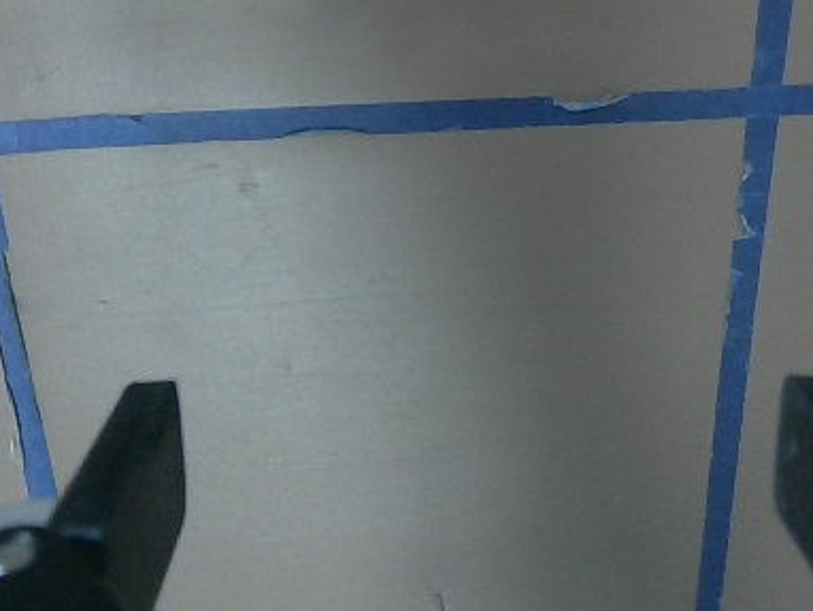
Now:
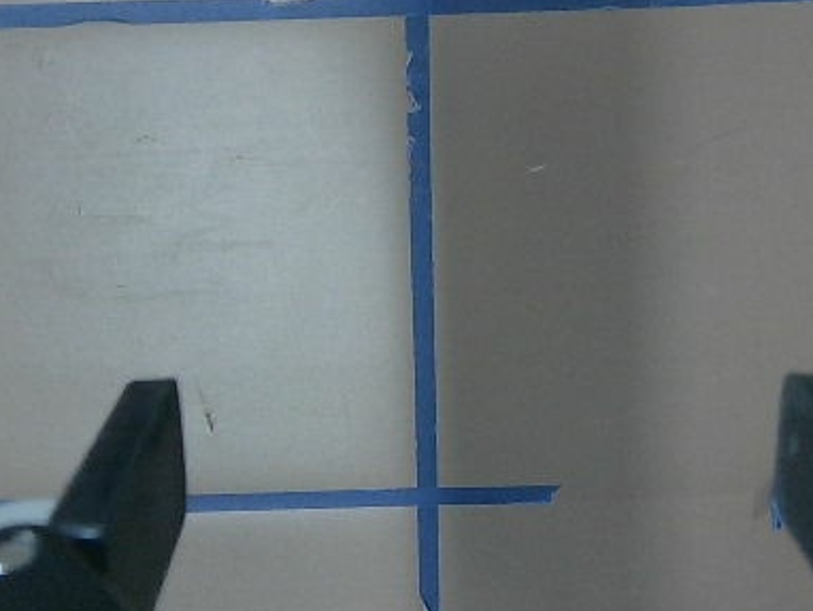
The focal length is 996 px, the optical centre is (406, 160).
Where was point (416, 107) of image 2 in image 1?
[747, 233]
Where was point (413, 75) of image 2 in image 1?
[749, 194]
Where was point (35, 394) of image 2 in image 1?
[219, 579]
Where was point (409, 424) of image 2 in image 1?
[688, 597]
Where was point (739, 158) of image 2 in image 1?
out of view
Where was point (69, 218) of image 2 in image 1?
[272, 377]
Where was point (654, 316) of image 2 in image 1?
out of view
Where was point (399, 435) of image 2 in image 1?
[673, 609]
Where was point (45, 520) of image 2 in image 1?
on the gripper
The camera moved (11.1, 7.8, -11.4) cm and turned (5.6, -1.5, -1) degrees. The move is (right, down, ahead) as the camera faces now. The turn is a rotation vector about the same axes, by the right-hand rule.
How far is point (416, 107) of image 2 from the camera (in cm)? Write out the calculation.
Same point in image 1: (747, 233)
Lens distortion: small
Without the rotation = (747, 233) rotated by (-5.6, 1.5, 1) degrees = (779, 339)
Disparity in x = 779 - 416 = 363 px
Pixels from centre = 779 - 406 = 373 px
Depth = (focal length · move right - pixels from centre · move ahead) / disparity = (996 · 11.1 - 373 · (-11.4)) / 363 = (11055.6 - (-4252.2)) / 363 = 15307.8 / 363 = 42.2 cm
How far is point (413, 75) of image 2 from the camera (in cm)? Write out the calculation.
Same point in image 1: (749, 194)
Lens distortion: small
Without the rotation = (749, 194) rotated by (-5.6, 1.5, 1) degrees = (780, 299)
Disparity in x = 780 - 413 = 367 px
Pixels from centre = 780 - 406 = 374 px
Depth = (focal length · move right - pixels from centre · move ahead) / disparity = (996 · 11.1 - 374 · (-11.4)) / 367 = (11055.6 - (-4263.6)) / 367 = 15319.2 / 367 = 41.7 cm
